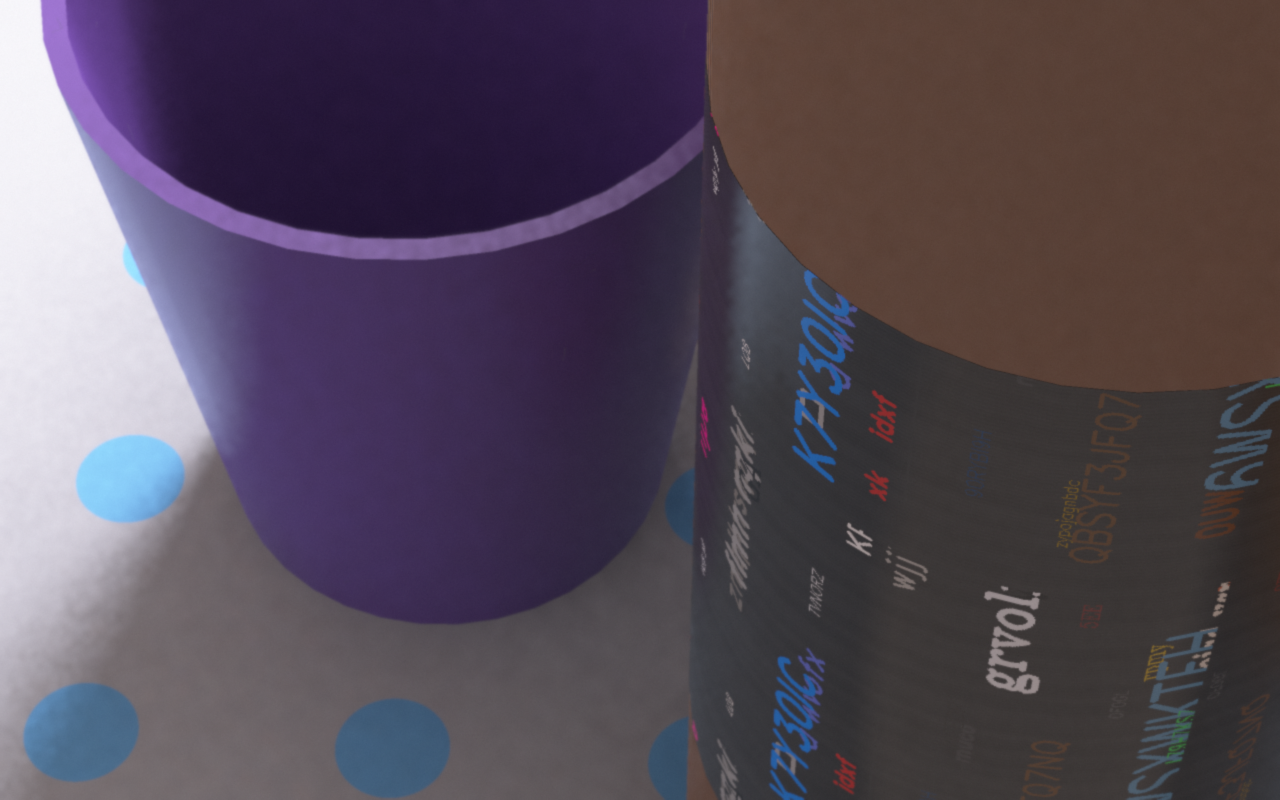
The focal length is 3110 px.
**i need the depth for the cup seen at (413,356)**
36.8cm

**How far into the scene is the spot at pixel (913,713), counting from the camera?**
31.8cm

**Is it the case that the spot at pixel (107,44) lies farther from the camera than the spot at pixel (30,151)?**
No

